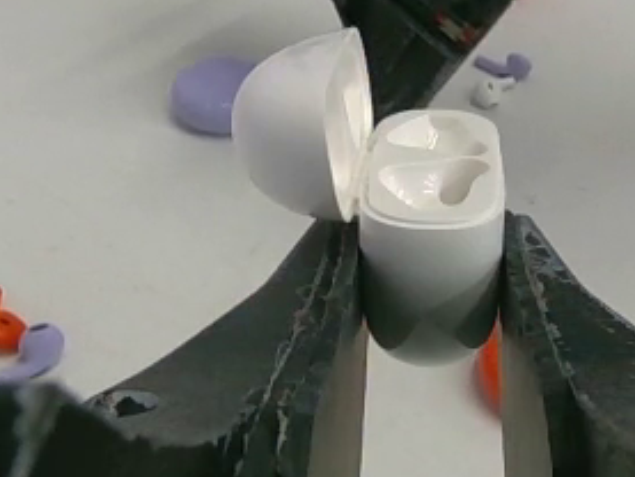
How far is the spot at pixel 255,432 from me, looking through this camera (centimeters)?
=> It's 6.7 centimeters away.
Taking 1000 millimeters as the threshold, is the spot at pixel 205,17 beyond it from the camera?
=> No.
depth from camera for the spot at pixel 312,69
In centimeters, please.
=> That's 12.5 centimeters.
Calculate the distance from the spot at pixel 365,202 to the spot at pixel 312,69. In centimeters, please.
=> Roughly 2.0 centimeters.
